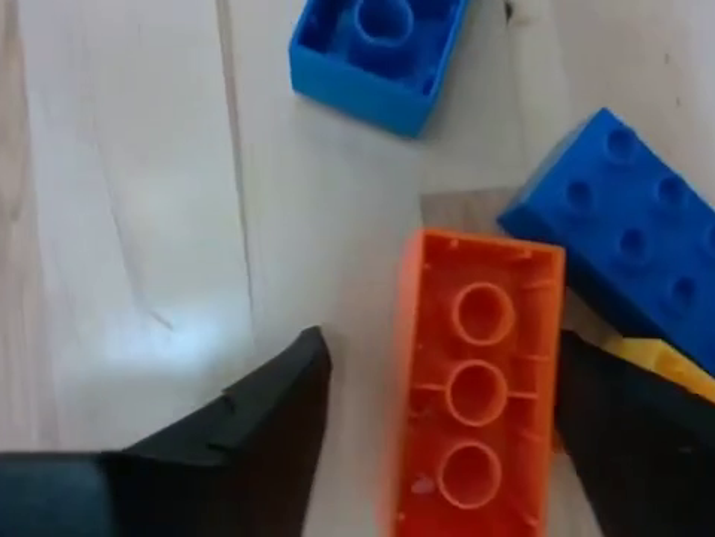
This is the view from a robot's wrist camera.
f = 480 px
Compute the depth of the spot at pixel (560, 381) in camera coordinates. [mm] 93 mm
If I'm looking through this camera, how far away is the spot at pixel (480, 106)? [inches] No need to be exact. 5 in
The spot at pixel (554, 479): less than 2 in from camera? no
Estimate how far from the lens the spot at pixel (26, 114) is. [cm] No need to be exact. 11 cm
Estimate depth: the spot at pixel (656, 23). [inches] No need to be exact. 5 in
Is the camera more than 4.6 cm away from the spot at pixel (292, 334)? yes
